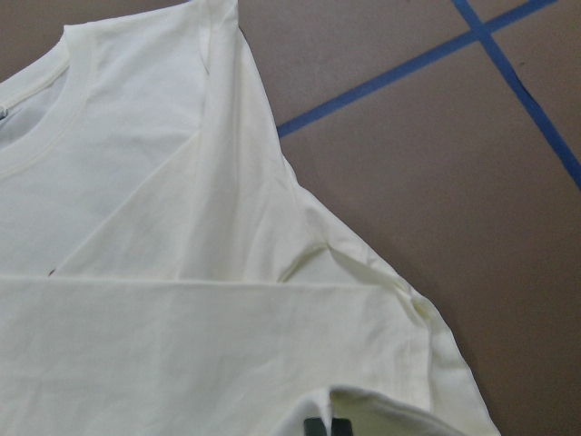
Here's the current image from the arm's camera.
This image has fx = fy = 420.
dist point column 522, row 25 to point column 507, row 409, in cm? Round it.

27 centimeters

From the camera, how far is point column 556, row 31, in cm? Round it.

31 centimeters

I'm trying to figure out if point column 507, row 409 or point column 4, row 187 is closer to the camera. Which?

point column 507, row 409

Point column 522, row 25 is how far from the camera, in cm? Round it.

32 centimeters

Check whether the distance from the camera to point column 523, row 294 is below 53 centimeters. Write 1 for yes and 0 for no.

1

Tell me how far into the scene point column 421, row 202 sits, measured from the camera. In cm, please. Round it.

30 centimeters

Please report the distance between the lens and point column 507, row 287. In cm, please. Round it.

28 centimeters

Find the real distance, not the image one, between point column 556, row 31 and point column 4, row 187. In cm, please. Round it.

45 centimeters

